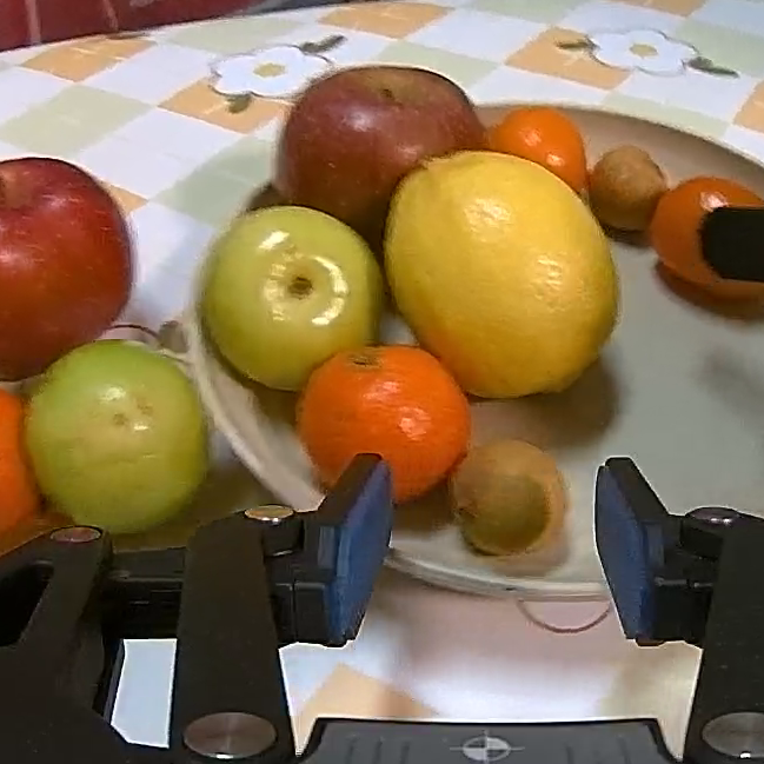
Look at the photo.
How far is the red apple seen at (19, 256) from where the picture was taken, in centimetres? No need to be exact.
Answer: roughly 21 centimetres
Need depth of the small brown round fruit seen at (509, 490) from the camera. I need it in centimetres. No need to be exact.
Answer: roughly 18 centimetres
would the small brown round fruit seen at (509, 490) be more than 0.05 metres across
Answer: no
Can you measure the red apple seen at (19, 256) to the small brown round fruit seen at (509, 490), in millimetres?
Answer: roughly 137 millimetres
